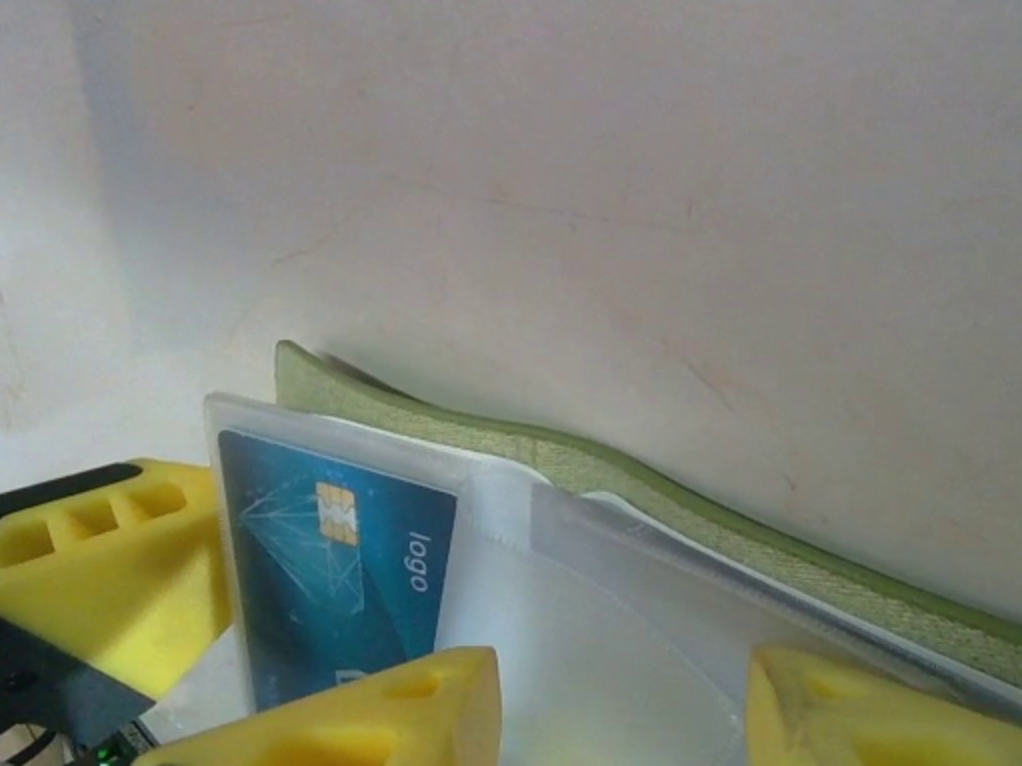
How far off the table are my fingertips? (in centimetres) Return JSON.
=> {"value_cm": 2}
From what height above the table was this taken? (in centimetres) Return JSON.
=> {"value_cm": 8}
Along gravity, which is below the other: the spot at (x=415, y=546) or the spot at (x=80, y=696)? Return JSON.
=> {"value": "spot at (x=415, y=546)"}
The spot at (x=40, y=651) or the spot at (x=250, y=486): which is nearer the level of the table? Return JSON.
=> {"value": "spot at (x=250, y=486)"}
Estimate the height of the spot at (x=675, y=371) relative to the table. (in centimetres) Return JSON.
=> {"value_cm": 0}
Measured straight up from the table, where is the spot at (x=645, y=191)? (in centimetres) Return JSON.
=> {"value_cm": 0}
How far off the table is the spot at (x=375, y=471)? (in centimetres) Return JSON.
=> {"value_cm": 2}
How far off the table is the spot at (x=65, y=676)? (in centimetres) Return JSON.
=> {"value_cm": 6}
